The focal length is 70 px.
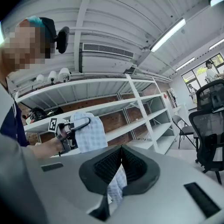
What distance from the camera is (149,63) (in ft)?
6.74

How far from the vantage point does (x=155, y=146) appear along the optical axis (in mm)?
944

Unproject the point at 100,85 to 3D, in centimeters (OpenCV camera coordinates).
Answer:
(-21.4, -45.3, 110.0)

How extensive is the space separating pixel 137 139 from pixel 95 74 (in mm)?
1919

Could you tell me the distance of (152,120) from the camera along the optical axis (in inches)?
74.94

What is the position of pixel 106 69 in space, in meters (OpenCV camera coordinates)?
(-0.161, -1.126, 1.609)

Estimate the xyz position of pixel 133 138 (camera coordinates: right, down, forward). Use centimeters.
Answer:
(51.7, 66.5, 149.0)

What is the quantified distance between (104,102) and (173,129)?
6.507 ft

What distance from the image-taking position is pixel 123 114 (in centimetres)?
160.6

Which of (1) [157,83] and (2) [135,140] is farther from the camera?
(1) [157,83]

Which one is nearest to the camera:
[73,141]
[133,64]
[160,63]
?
[73,141]

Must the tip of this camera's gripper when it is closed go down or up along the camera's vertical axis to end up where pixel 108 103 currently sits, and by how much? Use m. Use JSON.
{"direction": "up", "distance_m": 0.162}

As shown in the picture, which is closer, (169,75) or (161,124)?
(161,124)

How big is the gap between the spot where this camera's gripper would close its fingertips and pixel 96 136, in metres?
0.17

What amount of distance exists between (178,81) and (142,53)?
388.3cm

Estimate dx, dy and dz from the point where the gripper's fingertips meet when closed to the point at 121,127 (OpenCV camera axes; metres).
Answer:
(0.175, 0.246, 1.129)

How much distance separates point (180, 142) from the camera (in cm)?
106.5

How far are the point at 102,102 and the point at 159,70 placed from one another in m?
3.51

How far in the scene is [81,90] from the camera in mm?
1068

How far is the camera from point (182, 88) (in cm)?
282.8

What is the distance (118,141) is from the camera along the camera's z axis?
143.1 cm

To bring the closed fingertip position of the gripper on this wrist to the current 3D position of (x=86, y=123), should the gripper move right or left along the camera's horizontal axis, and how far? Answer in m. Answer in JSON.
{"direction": "left", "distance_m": 0.108}

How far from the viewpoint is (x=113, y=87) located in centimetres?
133.7

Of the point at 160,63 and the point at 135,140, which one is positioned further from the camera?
the point at 160,63

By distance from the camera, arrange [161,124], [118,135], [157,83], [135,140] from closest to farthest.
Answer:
[118,135] → [135,140] → [161,124] → [157,83]

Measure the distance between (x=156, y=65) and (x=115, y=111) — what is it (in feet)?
9.51

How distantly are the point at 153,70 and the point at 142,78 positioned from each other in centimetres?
104.4
